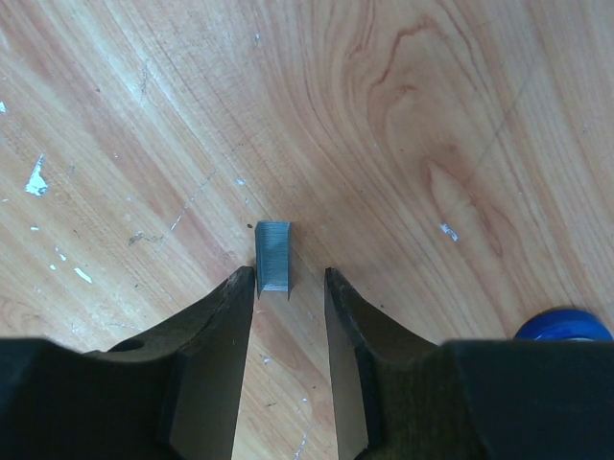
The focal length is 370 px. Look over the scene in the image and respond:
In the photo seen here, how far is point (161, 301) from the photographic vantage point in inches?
6.40

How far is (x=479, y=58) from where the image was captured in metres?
0.117

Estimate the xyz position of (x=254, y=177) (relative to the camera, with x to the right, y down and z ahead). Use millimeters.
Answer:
(-18, -18, 138)

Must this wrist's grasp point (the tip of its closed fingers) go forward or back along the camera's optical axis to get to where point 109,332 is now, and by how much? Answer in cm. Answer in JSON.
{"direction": "forward", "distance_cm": 2.2}

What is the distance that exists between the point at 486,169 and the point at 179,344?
11.4 centimetres

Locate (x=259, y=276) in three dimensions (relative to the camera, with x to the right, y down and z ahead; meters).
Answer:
(-0.018, 0.020, 0.151)

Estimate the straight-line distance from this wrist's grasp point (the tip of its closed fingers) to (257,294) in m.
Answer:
0.018

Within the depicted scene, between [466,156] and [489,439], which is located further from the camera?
[466,156]

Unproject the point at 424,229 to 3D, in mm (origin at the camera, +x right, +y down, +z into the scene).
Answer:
(45, 1, 141)

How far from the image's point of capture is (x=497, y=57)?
0.116 m

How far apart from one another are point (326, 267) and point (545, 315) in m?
0.092

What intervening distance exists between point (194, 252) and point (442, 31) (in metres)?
0.119

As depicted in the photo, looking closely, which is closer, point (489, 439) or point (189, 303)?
point (489, 439)

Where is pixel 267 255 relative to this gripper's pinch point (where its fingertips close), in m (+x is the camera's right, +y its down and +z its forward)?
(-0.008, -0.008, -0.001)

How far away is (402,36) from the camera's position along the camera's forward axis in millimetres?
116

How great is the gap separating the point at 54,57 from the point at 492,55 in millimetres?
145

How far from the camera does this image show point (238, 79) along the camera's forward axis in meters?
0.124

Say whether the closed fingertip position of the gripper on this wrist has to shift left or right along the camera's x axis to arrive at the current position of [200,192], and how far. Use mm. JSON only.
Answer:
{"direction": "left", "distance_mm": 33}

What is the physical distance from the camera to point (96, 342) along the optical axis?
0.175 meters

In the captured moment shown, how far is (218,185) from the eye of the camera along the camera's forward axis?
14.0cm

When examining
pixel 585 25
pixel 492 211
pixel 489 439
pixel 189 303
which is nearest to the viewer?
pixel 489 439

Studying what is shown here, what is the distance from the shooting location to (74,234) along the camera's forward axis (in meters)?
0.152

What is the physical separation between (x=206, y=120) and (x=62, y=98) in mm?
52

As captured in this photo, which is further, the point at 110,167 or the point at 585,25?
the point at 110,167

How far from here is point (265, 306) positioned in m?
0.160

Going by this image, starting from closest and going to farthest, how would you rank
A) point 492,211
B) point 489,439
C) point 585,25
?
1. point 489,439
2. point 585,25
3. point 492,211

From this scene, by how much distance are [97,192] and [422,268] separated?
0.131 meters
